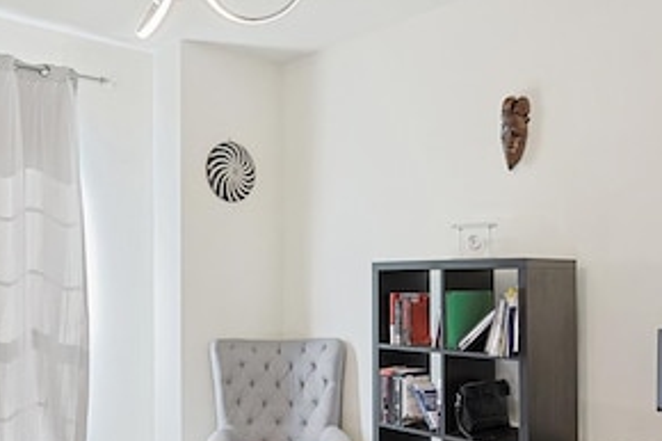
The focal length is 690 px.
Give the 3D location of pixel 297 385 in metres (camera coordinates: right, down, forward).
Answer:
(-0.20, 0.95, 3.84)

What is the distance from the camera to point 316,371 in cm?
380

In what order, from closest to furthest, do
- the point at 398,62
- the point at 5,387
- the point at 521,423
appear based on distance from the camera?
the point at 521,423 < the point at 5,387 < the point at 398,62

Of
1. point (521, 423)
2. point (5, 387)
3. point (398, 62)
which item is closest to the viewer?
point (521, 423)

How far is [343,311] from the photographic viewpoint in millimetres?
3894

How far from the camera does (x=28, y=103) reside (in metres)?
3.42

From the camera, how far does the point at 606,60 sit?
2.98 metres

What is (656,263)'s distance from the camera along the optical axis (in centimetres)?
276

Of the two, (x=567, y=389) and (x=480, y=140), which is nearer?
(x=567, y=389)

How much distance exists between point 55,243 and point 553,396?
2.46 metres

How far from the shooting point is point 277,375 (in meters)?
3.85

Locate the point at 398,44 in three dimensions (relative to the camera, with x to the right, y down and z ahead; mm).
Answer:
(328, -891, 3752)

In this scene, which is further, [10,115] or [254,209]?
[254,209]

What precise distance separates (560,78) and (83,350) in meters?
2.60

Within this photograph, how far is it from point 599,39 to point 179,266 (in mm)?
2306

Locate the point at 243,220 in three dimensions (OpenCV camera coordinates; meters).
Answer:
(-0.54, 0.01, 4.12)

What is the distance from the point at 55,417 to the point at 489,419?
2.12 m

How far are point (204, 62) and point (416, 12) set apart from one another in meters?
1.22

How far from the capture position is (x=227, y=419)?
144 inches

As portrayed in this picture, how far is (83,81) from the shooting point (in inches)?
149

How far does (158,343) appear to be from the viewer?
3.92 m

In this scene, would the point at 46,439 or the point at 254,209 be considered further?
the point at 254,209

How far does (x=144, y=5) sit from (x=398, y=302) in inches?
74.0
